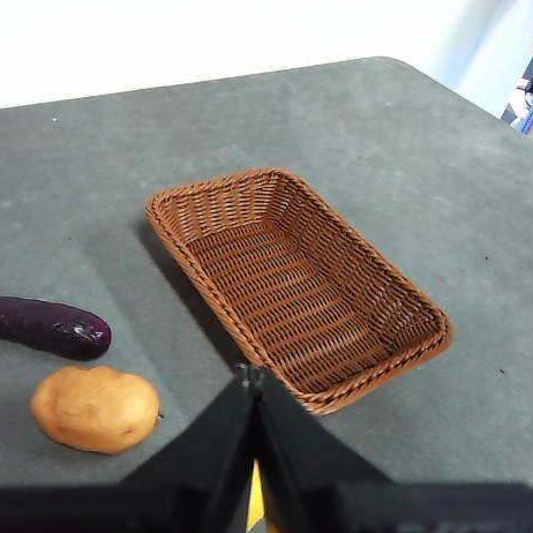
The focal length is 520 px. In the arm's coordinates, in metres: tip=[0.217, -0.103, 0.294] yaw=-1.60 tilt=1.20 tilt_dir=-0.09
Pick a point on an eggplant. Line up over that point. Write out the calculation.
Eggplant: pixel (20, 323)
Going straight down, the gripper lands: below the picture
Offset right in the picture ≈ -0.165 m
Offset up in the picture ≈ 0.226 m
Picture right, in the arm's axes = (cos(yaw), sin(yaw)) = (cos(-1.60), sin(-1.60)) = (-0.029, -1.000)
Picture up, in the arm's axes = (-sin(yaw), cos(yaw)) = (1.000, -0.029)
Move = offset right × picture right + offset up × picture up = -0.165 × (-0.029, -1.000) + 0.226 × (1.000, -0.029) = (0.231, 0.158) m
Goal = tip + move = (0.217, -0.103) + (0.231, 0.158) = (0.448, 0.055) m
Distance to move = √(0.231² + 0.158²) = 0.280 m
Lined up already (within 0.02 m)? 0.280 ≥ 0.02, so no
